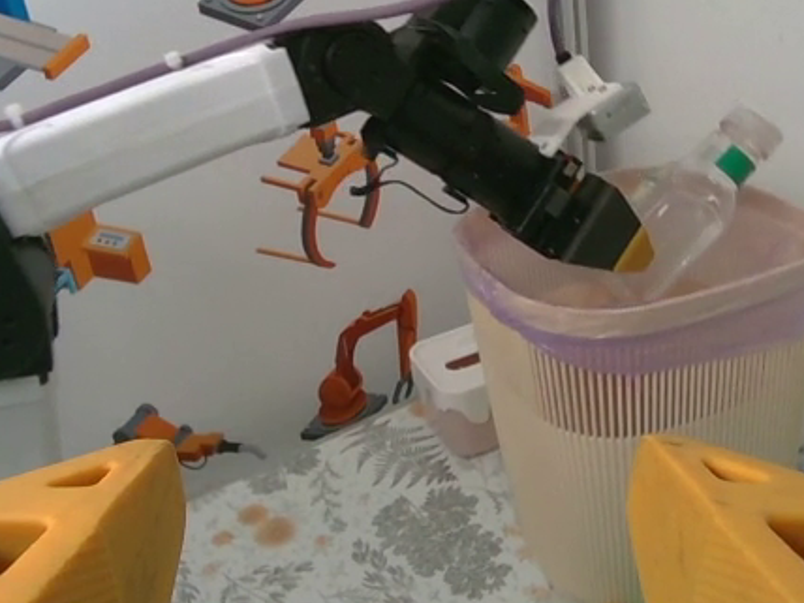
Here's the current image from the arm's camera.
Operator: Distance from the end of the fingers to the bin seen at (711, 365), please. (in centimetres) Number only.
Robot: 44.5
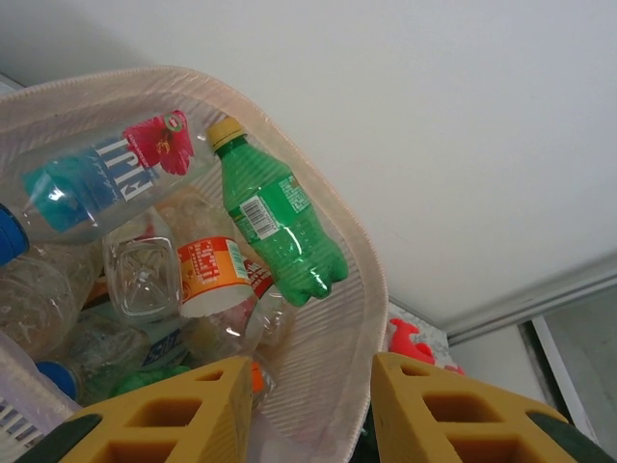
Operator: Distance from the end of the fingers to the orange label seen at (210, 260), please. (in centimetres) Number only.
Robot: 19.8
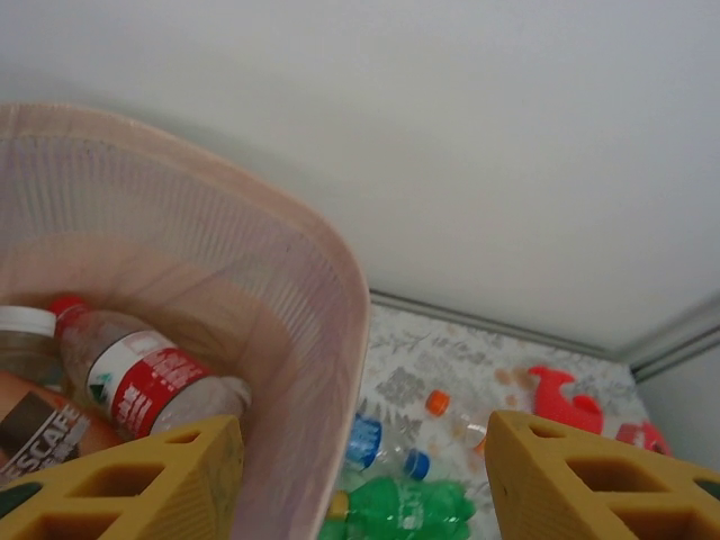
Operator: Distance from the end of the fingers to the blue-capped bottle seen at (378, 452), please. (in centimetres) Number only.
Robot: 44.1
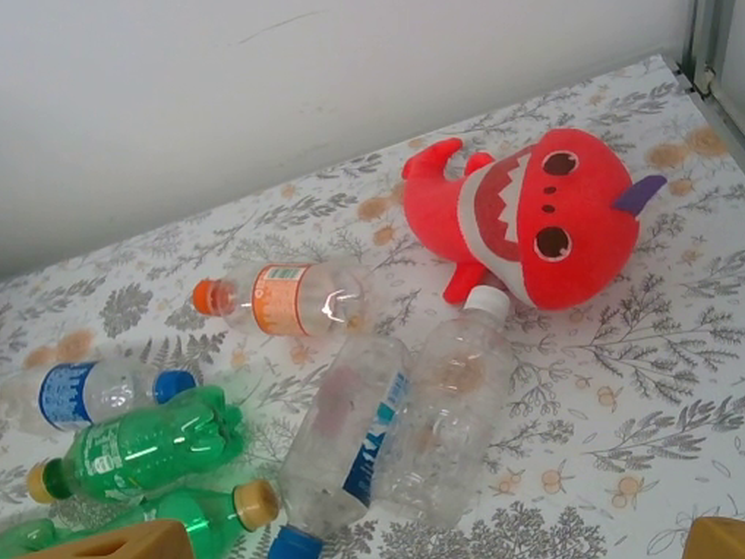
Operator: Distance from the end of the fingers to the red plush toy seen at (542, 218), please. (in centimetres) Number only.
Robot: 30.9
